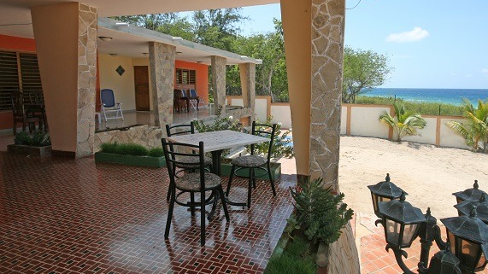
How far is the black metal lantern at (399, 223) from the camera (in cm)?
154.3
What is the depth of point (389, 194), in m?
1.880
